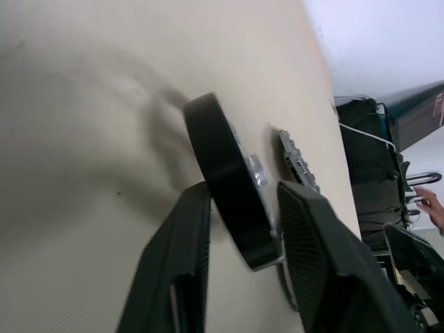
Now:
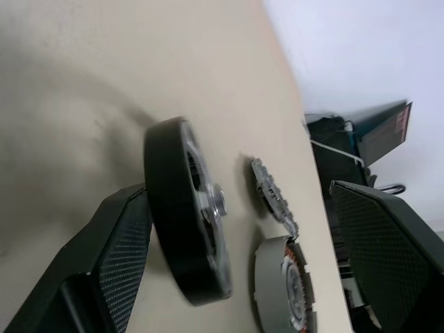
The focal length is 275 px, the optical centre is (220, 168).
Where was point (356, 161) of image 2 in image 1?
[388, 146]
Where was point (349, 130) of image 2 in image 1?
[382, 112]
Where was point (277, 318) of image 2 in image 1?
hidden
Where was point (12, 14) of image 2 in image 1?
out of view
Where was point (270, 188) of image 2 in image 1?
[297, 161]
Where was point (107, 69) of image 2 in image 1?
[145, 28]
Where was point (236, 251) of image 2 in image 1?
hidden
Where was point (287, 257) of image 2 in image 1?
hidden
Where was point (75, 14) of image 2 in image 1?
out of view
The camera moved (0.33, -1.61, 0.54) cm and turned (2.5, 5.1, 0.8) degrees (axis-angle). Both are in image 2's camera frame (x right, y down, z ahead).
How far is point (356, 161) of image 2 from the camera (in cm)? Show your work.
In image 1: (388, 146)
Lens distortion: small
Without the rotation = (388, 146) rotated by (-2.5, -5.1, -0.8) degrees = (355, 157)
Parallax in y = 157 - 161 = -4 px, too small to triangulate
Depth ≈ 83.9 cm
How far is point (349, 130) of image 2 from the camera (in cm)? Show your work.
In image 1: (382, 112)
Lens distortion: small
Without the rotation = (382, 112) rotated by (-2.5, -5.1, -0.8) degrees = (349, 125)
Parallax in y = 125 - 130 = -5 px, too small to triangulate
Depth ≈ 86.1 cm
